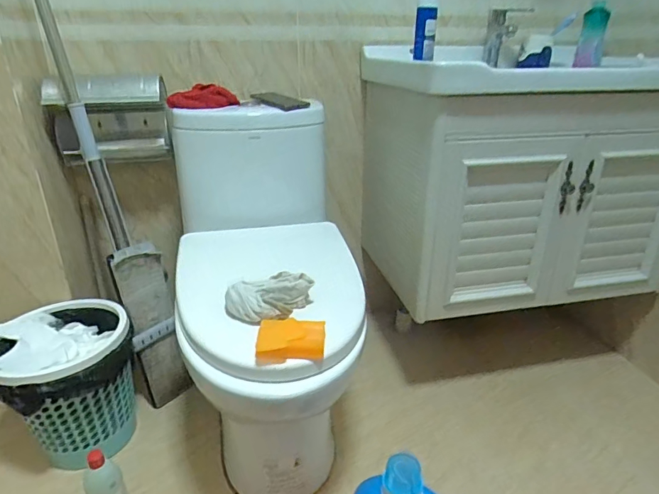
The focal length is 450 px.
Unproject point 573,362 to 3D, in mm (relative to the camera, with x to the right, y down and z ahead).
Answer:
(691, 327, 1264)

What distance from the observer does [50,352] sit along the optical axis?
2.945 ft

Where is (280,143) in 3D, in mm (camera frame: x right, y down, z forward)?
(-107, -229, 983)

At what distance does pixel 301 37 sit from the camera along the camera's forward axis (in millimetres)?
1091

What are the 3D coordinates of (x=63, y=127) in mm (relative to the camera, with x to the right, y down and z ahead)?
(-584, -263, 980)

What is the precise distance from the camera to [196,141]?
3.234 ft

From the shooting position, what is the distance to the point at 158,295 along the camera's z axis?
1.06 metres

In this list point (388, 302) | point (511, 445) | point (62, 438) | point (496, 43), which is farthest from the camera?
point (388, 302)

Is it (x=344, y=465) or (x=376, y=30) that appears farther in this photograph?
(x=376, y=30)

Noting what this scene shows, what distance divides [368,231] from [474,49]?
0.56 m

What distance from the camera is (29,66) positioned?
3.006ft

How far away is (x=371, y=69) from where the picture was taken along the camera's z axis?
1110mm

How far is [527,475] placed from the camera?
0.97 meters

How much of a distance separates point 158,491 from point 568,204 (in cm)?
105.2

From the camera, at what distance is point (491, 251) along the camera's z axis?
1.05 meters

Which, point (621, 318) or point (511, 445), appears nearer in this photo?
point (511, 445)

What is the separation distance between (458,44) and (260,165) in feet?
2.21

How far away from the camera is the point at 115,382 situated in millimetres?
930

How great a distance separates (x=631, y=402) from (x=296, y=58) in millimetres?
1186

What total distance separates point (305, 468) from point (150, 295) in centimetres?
52.1

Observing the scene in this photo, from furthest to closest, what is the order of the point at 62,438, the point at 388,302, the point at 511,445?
the point at 388,302
the point at 511,445
the point at 62,438

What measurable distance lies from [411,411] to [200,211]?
69.6cm

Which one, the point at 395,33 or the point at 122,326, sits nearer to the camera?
the point at 122,326
